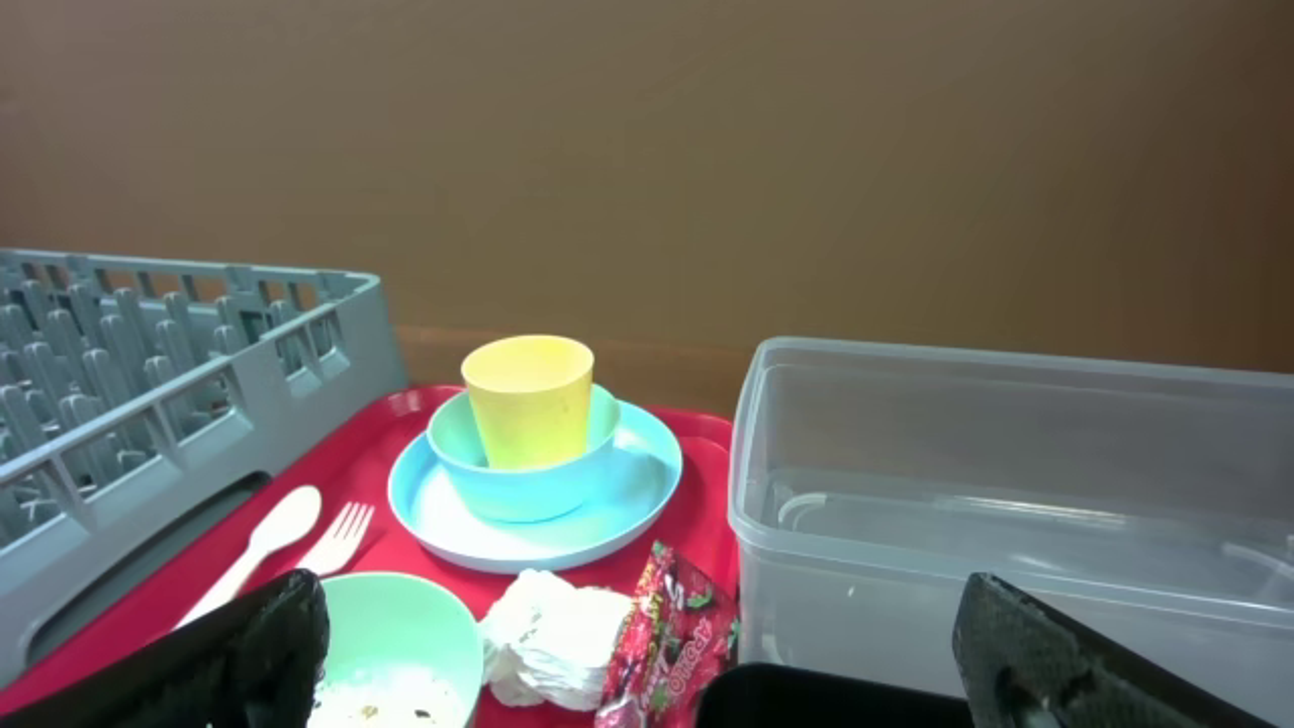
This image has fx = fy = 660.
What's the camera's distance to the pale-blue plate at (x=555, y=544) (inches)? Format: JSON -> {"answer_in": 14.6}
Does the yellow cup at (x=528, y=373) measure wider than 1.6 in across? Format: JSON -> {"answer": true}
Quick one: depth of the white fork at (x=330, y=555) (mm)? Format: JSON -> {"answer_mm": 369}
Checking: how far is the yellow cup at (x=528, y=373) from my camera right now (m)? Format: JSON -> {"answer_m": 0.386}
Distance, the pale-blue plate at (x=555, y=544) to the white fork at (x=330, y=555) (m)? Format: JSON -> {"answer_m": 0.127}
